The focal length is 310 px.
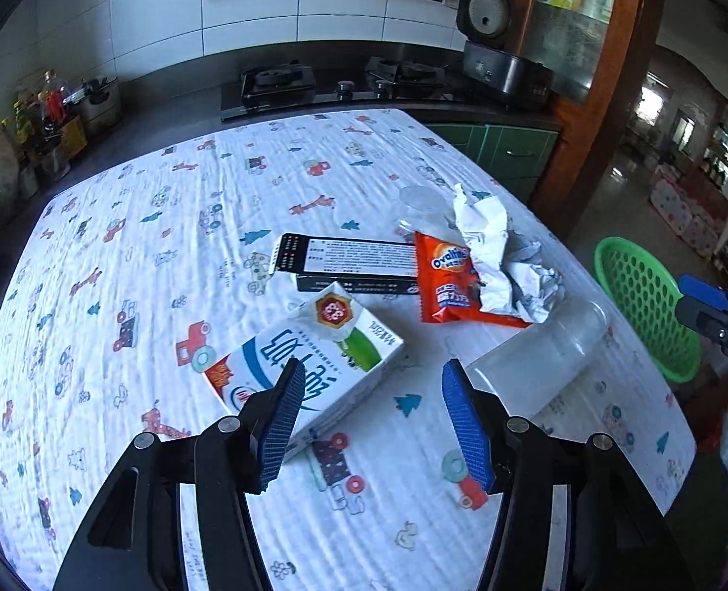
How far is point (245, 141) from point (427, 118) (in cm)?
47.1

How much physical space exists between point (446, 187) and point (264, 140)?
0.966 ft

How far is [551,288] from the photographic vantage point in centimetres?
16.3

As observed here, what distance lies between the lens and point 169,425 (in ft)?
0.56

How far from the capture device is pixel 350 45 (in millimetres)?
831

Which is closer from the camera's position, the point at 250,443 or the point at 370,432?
the point at 250,443

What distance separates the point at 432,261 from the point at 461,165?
25.4 cm

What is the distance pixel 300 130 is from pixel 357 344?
1.395 ft

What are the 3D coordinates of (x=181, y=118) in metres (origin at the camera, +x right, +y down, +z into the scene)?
(-0.451, -0.426, 0.554)

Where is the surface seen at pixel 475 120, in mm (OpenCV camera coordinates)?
(310, -489, 713)

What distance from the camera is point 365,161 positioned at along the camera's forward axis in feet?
1.29

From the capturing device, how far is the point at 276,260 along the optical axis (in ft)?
0.79

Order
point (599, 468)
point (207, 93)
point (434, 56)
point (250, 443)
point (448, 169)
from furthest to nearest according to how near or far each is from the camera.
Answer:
point (434, 56) → point (207, 93) → point (448, 169) → point (250, 443) → point (599, 468)

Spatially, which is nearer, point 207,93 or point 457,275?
point 457,275

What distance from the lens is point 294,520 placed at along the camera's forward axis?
0.14 m

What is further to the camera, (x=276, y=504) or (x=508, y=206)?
(x=508, y=206)

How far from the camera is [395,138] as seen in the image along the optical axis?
45.6 cm

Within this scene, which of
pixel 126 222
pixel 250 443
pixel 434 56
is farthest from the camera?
pixel 434 56

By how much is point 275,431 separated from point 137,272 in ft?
0.90

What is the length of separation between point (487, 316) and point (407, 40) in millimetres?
1211

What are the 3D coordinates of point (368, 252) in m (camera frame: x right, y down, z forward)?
(0.003, -0.036, 0.255)

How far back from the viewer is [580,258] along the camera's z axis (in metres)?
1.50

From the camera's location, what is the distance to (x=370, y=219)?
31.3 cm
